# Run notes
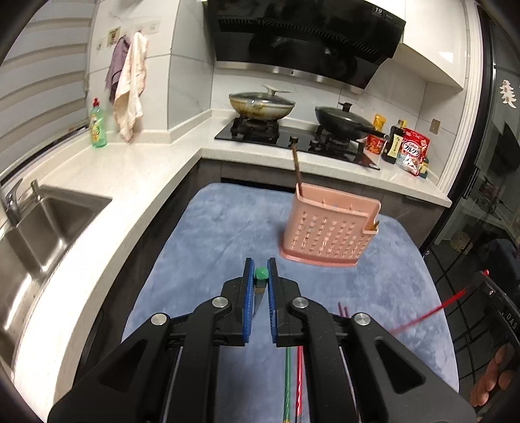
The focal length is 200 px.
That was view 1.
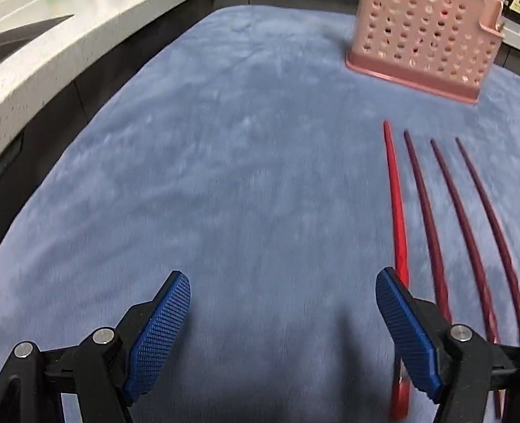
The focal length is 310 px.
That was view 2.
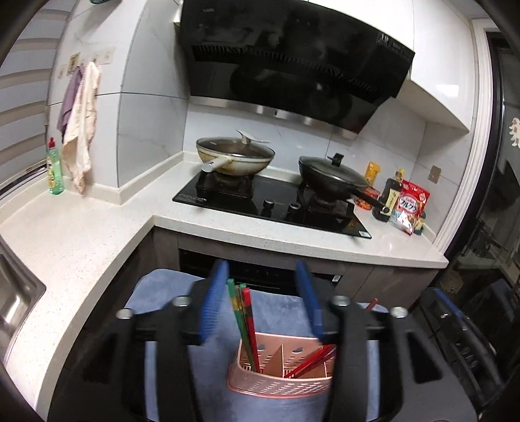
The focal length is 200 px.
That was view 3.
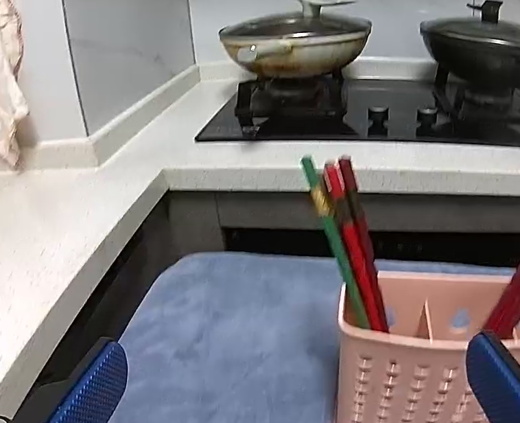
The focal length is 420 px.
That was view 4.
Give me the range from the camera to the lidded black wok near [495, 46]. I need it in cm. 64.0 cm
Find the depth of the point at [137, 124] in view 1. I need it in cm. 63.9 cm
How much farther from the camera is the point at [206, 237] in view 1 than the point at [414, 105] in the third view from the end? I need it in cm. 13.2 cm
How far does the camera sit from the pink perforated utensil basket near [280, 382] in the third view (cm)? 17.4 cm
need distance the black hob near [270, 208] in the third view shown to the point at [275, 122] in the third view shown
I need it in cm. 52.9 cm
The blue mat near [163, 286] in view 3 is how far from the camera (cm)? 40.3 cm
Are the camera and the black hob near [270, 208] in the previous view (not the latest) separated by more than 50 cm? yep
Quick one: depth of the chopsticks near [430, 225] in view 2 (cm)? 18.9 cm
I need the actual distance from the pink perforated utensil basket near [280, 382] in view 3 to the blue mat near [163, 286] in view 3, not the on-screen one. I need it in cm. 34.1 cm
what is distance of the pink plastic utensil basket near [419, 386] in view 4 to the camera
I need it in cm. 25.1 cm
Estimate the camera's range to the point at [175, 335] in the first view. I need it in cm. 5.8 cm
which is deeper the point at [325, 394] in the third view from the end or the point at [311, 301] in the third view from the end the point at [311, 301] in the third view from the end
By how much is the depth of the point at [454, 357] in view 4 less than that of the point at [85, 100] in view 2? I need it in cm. 9.9 cm
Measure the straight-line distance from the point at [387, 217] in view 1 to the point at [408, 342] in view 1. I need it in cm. 45.8 cm
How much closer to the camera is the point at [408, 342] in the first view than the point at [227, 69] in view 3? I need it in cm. 45.2 cm
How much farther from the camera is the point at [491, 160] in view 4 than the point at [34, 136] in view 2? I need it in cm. 36.8 cm
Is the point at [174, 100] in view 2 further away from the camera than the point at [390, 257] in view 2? yep
